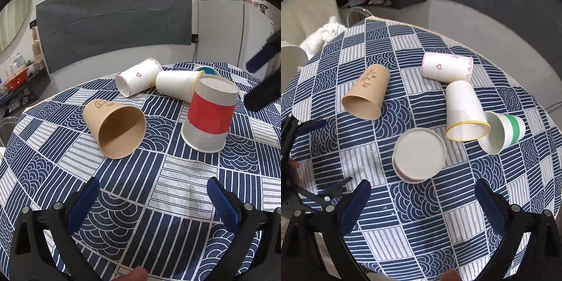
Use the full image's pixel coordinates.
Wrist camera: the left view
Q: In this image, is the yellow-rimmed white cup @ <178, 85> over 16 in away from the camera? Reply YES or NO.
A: NO.
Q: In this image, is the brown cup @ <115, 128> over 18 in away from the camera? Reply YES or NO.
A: NO.
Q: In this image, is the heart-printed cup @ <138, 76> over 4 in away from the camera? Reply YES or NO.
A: YES.
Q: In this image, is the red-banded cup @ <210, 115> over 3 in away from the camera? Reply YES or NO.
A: YES.
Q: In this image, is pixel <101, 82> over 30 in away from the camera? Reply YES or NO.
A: NO.
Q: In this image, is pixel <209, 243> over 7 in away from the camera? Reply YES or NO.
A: NO.
